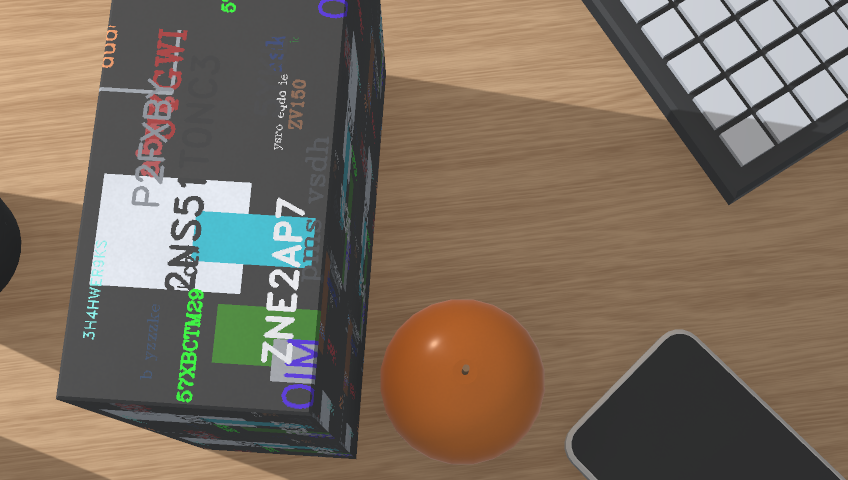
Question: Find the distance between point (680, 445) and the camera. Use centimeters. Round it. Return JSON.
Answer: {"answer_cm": 46}

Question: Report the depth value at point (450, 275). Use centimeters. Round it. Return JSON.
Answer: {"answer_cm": 48}

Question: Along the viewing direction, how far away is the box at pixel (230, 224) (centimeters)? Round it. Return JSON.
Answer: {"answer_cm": 28}

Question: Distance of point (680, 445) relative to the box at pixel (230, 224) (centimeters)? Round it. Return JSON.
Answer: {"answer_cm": 24}

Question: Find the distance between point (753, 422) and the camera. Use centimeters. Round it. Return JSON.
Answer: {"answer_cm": 46}

